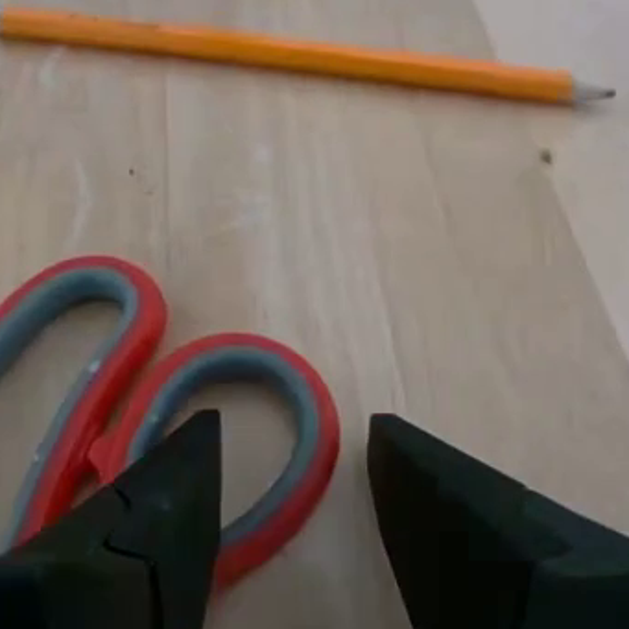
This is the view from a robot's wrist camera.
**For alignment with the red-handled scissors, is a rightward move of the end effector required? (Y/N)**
N.

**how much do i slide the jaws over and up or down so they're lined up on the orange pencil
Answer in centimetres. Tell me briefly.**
3.6 centimeters right and 6.4 centimeters up in the tool frame.

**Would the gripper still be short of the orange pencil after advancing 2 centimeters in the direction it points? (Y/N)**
Y.

